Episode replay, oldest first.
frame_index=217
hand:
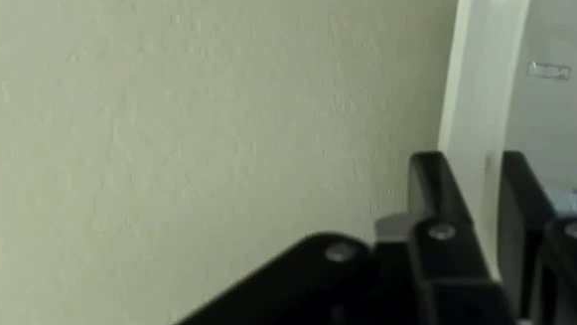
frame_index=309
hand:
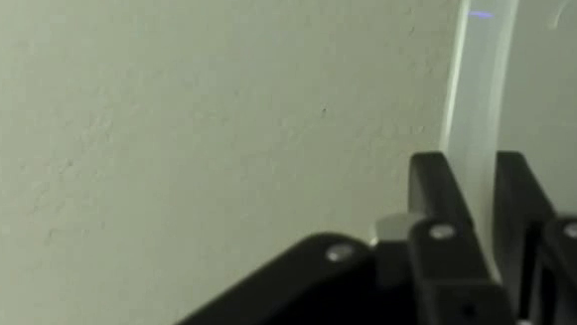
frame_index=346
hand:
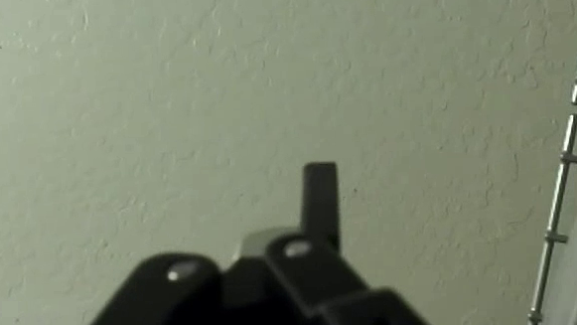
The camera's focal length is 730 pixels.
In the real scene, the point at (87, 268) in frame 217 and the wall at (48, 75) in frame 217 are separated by 9.8 cm, point to point.
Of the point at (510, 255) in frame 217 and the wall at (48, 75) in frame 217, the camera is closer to the point at (510, 255) in frame 217.
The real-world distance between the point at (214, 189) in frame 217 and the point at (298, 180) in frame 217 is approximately 7.6 cm.
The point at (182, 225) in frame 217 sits 41.4 cm from the camera.
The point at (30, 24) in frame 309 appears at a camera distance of 48.3 cm.
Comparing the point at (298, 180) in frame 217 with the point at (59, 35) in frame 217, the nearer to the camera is the point at (59, 35) in frame 217.
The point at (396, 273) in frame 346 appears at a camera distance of 48.6 cm.
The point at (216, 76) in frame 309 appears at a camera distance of 49.4 cm.
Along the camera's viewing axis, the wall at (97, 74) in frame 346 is 50.8 cm out.
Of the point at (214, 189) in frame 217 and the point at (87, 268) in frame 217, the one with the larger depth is the point at (214, 189) in frame 217.
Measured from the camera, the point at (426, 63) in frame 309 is 50.2 cm away.
